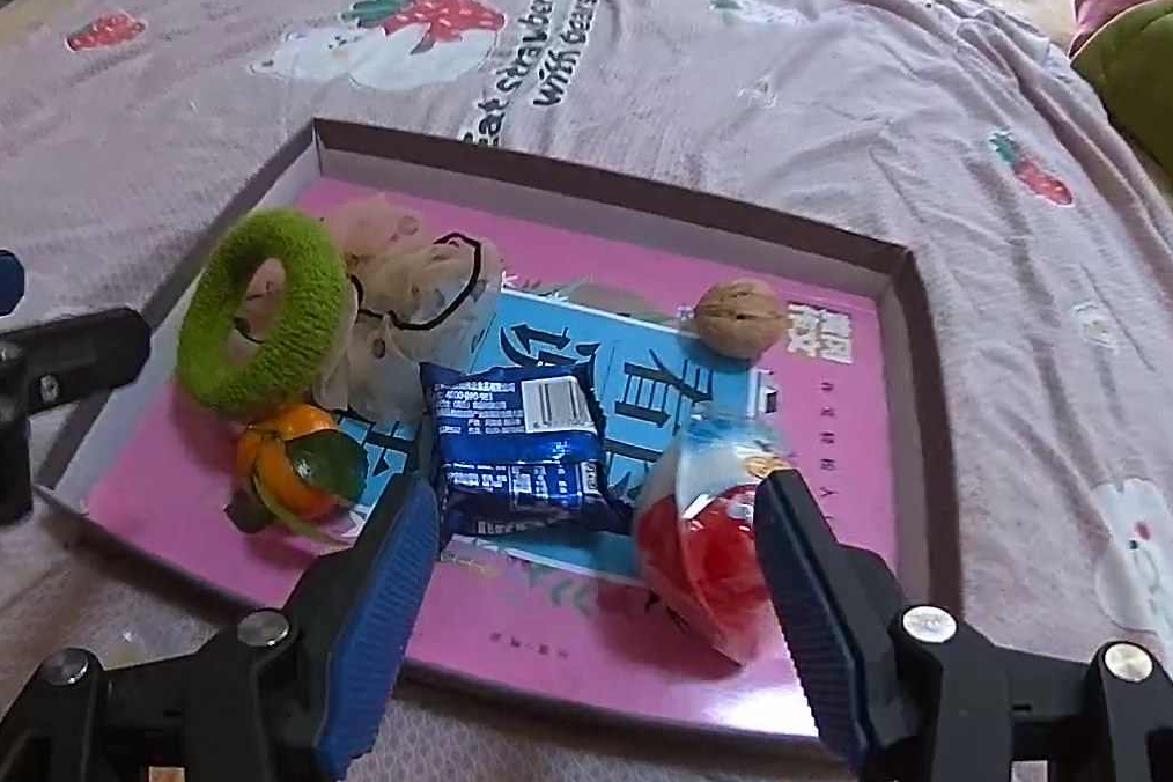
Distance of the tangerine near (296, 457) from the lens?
About 8 in.
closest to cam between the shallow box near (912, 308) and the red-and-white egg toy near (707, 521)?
Pretty sure it's the red-and-white egg toy.
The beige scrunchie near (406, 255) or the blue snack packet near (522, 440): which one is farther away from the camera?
The beige scrunchie sits farther back.
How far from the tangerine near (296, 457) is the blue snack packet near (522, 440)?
Roughly 3 in.
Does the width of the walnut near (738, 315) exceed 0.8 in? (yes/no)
yes
